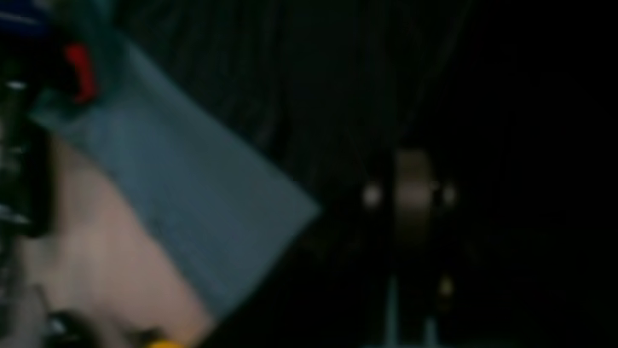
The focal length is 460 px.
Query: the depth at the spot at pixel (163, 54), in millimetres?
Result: Estimated at 401 millimetres.
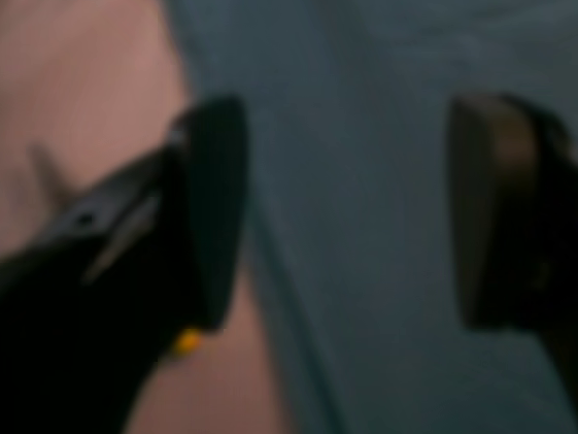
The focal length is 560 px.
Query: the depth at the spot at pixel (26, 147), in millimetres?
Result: Estimated at 401 millimetres.
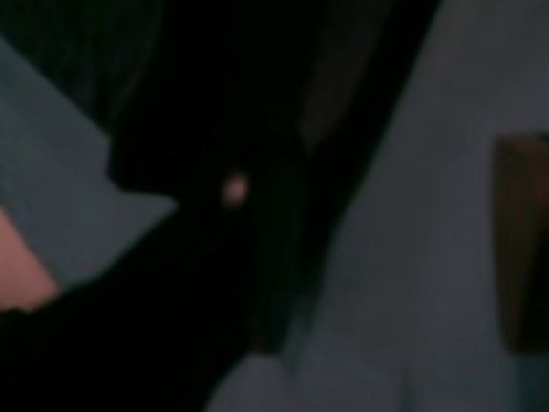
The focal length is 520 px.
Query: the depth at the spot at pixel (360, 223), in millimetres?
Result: Estimated at 168 millimetres.
